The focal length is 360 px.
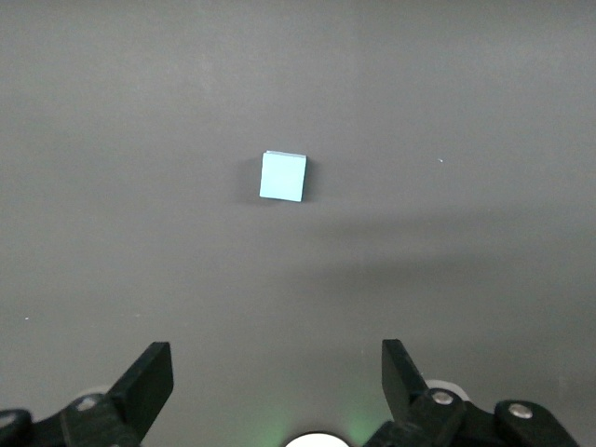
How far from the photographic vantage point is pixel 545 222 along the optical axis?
1.867 ft

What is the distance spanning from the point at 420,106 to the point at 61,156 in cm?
53.7

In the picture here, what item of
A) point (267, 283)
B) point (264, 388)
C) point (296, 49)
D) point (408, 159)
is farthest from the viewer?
point (264, 388)

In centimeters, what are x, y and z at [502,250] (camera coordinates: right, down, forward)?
(32.6, 3.6, 58.0)

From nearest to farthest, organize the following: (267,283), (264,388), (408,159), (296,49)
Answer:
(296,49)
(408,159)
(267,283)
(264,388)

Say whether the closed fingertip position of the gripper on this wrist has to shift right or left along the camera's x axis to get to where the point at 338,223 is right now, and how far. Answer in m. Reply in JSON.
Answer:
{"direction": "right", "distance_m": 0.069}

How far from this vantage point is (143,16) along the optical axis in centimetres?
49.1

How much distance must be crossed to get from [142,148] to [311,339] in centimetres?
40.8

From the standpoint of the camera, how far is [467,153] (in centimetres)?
54.1

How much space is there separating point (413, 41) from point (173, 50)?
33.7cm

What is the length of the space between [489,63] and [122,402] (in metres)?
0.590

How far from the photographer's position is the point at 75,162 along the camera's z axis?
0.538 m

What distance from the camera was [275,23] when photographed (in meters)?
0.495

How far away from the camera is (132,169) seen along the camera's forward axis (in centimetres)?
54.2

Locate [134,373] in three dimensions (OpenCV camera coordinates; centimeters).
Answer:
(-5.7, 5.0, 12.2)

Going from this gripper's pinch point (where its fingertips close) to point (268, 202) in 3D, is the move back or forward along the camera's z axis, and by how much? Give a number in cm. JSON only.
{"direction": "forward", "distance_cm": 39.3}

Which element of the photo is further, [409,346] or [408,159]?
[409,346]

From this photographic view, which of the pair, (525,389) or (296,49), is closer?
(296,49)

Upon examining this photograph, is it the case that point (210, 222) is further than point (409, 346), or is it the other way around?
point (409, 346)

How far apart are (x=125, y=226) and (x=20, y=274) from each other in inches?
7.69

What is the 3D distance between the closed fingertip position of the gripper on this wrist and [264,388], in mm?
528

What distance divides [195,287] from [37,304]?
26.5 centimetres

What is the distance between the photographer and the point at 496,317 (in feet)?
1.998

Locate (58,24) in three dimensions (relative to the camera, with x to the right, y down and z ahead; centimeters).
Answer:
(-33.4, -27.9, 49.2)

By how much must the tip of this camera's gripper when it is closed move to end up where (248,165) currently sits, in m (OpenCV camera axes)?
(-0.069, -0.156, 0.379)

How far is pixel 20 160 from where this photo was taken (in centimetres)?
53.6

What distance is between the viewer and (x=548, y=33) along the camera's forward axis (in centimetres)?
50.2
